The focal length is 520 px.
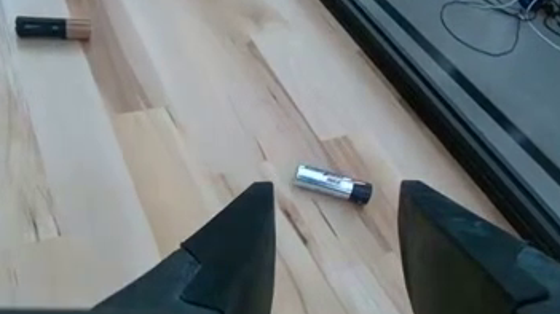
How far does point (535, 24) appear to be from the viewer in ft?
8.188

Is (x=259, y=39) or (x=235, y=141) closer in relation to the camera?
(x=235, y=141)

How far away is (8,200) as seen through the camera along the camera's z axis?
27.4 centimetres

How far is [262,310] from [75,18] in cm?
35.3

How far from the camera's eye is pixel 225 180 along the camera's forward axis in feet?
1.042

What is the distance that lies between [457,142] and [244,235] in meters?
0.333

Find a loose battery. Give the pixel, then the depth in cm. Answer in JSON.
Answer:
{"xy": [334, 185], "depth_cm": 32.9}

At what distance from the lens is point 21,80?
33.0 centimetres

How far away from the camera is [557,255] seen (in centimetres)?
33.3

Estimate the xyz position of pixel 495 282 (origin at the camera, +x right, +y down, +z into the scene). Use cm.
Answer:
(2.7, 1.6, 6.5)

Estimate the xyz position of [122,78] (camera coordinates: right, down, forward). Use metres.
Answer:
(-0.109, -0.054, 0.353)

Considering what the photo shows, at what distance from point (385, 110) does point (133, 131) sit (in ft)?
0.625

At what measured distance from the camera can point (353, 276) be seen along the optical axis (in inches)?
11.65

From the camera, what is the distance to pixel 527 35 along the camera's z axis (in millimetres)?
2398

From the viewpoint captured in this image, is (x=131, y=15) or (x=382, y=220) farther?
(x=131, y=15)

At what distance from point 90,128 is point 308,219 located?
146 millimetres

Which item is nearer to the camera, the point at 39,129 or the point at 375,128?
the point at 39,129

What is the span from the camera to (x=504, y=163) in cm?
37.0
